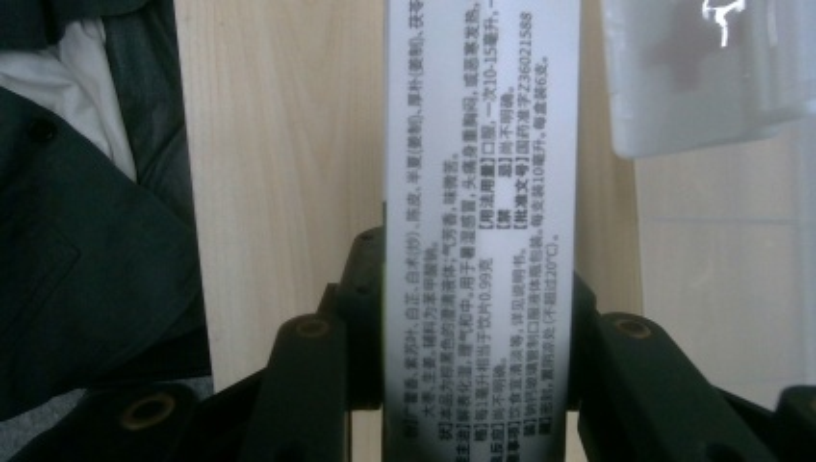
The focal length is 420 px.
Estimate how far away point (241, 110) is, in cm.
19.8
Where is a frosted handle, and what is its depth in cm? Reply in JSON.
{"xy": [693, 77], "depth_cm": 13.4}
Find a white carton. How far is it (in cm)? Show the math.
Location: (482, 193)
Edges: (386, 229), (574, 232)
Size in the image = sqrt((574 - 386)**2 + (232 - 229)**2) = 188 px
Real size ~ 3.2 cm
Distance from the camera = focal length * real size / size in the image = 420 * 3.2 / 188 = 7.1 cm
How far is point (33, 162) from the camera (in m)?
0.238
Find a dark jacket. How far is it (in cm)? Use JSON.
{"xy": [87, 239], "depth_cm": 26.5}
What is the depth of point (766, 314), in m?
0.225
